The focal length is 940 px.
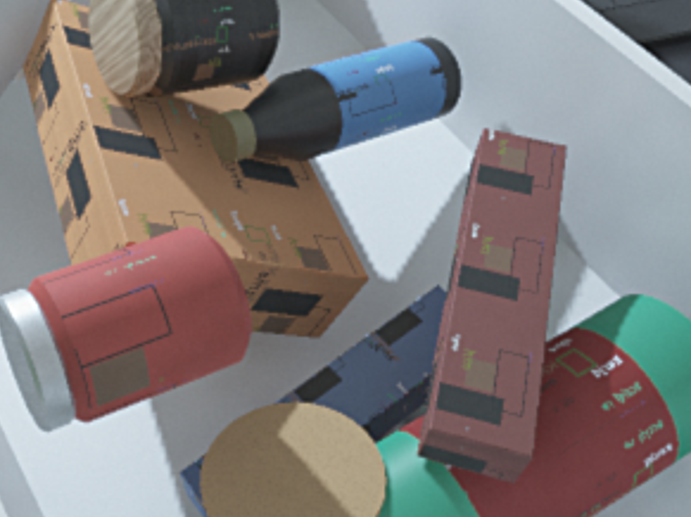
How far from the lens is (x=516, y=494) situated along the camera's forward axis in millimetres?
472

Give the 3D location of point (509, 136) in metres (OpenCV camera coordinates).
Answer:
(0.092, -0.070, 0.559)

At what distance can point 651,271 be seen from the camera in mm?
591

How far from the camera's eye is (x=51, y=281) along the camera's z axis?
406 mm

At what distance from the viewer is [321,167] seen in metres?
0.689

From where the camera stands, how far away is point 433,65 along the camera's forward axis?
2.018 feet

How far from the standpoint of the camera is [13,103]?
0.723 meters

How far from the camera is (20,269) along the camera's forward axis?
2.082ft

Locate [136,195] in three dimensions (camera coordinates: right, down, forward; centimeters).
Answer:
(-11.1, -3.4, 48.9)

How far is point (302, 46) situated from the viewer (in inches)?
29.89

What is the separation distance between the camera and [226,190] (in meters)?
0.540
